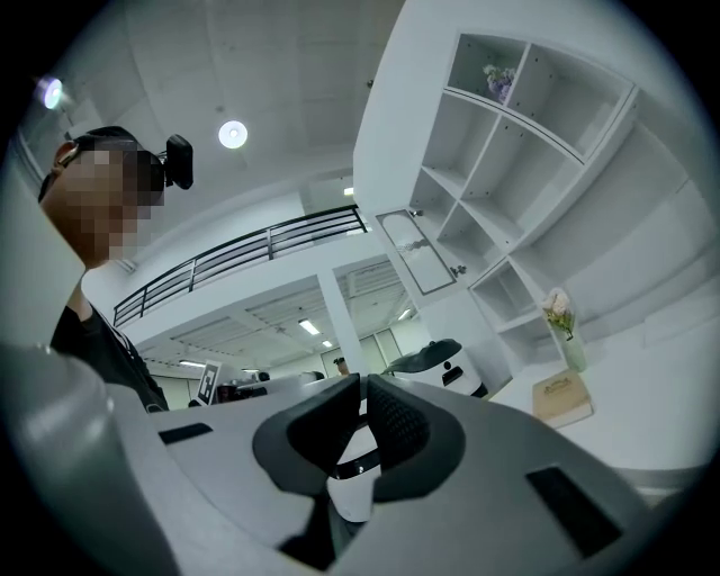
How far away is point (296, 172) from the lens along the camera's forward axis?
10.869 ft

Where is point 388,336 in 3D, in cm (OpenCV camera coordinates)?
(99.6, 182.3, 613.3)

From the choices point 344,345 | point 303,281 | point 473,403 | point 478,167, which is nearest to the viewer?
point 473,403

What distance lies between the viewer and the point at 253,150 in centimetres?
272.1

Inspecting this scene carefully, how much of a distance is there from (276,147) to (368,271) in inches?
137.27

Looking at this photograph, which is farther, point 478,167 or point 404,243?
point 404,243

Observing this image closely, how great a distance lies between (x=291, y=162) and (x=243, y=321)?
3691 millimetres

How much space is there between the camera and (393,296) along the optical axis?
4.047 meters

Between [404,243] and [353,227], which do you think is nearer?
[404,243]

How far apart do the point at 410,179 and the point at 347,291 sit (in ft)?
7.475

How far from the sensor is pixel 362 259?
89.76 inches

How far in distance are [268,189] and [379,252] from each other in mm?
3157

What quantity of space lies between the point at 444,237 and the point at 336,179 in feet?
12.495

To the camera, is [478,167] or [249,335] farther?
[249,335]

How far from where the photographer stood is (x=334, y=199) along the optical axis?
13.706ft

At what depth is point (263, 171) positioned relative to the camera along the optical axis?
316.6cm

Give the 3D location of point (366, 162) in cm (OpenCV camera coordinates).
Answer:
(5.7, -167.2, 196.0)

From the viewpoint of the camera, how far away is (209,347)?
136.38 inches

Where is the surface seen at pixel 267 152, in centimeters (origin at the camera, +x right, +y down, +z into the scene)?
(-211.2, -303.0, 289.8)

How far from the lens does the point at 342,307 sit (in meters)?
2.025

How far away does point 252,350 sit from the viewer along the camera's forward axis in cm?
453.2

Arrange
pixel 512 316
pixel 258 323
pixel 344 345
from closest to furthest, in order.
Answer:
pixel 512 316
pixel 344 345
pixel 258 323

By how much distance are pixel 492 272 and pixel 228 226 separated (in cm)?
475.6
